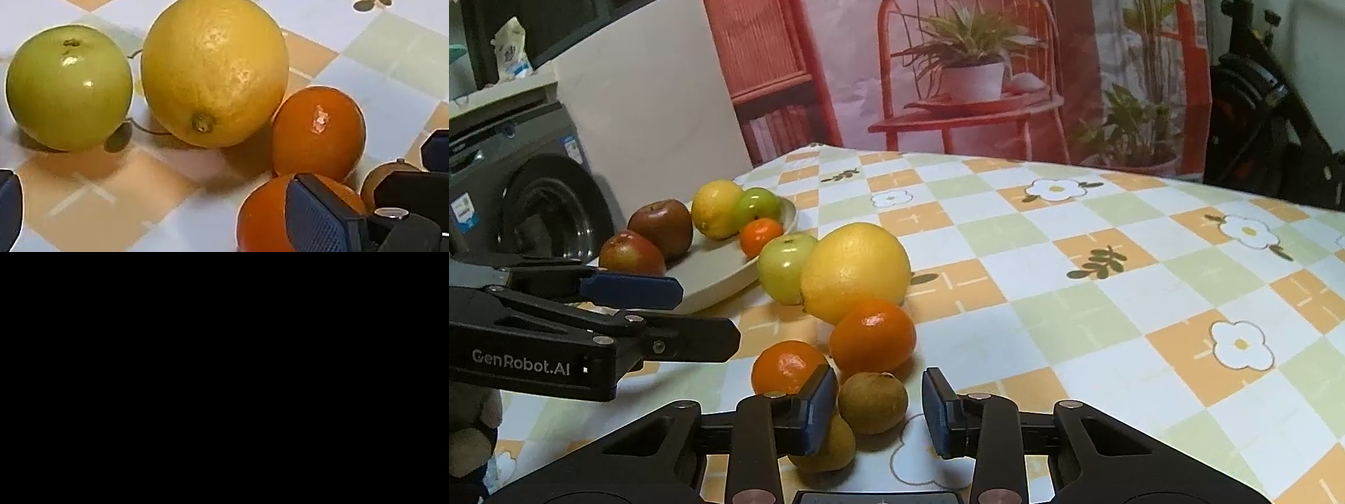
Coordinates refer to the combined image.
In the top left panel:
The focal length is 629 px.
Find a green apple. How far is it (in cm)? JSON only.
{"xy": [69, 89], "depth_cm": 21.8}
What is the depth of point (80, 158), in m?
0.24
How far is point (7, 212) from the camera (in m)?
0.13
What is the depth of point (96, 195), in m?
0.22
